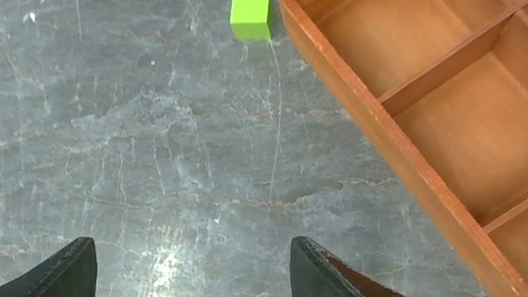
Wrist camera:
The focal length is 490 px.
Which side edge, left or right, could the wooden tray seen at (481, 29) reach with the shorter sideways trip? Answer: Right
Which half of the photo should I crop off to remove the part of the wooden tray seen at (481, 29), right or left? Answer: Right
